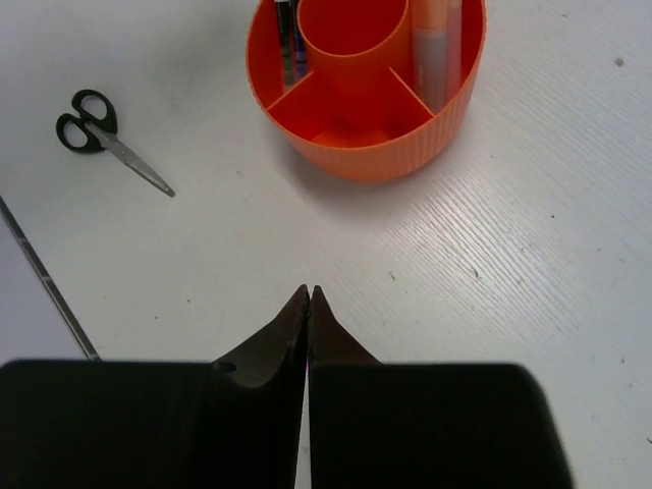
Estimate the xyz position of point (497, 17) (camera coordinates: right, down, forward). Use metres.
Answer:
(0.139, -0.189, 0.320)

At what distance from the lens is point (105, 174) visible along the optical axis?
0.391 m

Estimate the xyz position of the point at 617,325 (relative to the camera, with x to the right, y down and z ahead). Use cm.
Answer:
(20.1, 5.1, 27.1)

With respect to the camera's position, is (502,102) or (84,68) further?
(84,68)

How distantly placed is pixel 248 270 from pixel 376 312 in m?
0.114

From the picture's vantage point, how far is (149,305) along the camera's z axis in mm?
359

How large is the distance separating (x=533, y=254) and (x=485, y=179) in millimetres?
66

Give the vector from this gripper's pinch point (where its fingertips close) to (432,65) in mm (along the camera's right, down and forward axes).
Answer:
(71, -129, 91)

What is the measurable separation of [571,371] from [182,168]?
1.170ft

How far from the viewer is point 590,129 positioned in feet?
0.959

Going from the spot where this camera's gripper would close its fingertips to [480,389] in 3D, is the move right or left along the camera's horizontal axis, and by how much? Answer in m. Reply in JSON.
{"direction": "right", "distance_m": 0.019}

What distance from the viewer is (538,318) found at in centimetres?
28.3

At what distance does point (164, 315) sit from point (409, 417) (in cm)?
35.9

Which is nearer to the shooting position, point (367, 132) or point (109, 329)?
point (367, 132)

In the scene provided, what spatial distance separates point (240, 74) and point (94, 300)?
9.94 inches

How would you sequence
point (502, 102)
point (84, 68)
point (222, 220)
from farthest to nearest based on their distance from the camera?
point (84, 68) > point (222, 220) > point (502, 102)

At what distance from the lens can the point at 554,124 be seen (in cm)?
29.9

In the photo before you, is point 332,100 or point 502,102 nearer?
point 332,100

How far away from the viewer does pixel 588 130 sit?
0.293 m

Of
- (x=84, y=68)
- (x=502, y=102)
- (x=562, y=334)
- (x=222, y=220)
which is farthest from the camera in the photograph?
(x=84, y=68)

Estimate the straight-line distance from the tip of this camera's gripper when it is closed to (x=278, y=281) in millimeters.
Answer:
187

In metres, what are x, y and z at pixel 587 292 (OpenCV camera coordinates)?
(0.184, 0.030, 0.278)

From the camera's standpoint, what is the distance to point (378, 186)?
1.063 feet

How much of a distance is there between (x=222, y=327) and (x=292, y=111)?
18.7cm

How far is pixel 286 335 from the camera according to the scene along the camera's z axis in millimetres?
97

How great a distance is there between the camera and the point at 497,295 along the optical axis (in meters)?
0.292

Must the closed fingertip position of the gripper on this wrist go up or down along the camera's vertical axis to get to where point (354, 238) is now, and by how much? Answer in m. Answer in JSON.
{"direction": "up", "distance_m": 0.026}
